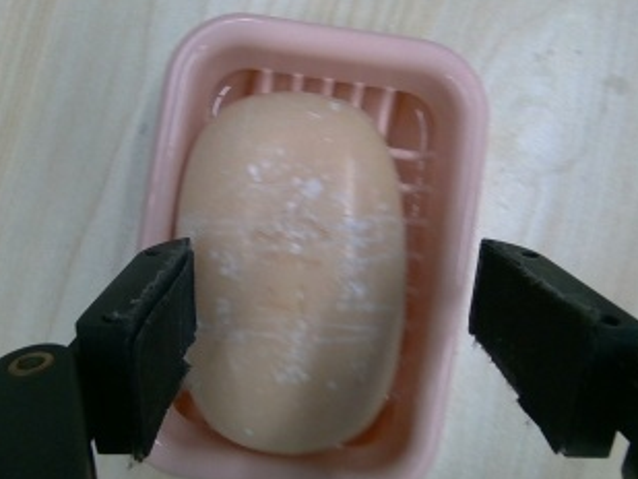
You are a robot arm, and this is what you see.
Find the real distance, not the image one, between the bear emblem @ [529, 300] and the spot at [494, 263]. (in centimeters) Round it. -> Can't see any bear emblem.
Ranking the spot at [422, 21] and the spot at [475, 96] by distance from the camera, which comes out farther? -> The spot at [422, 21].
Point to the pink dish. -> [457, 126]
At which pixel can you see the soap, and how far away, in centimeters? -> [296, 267], 10 centimetres
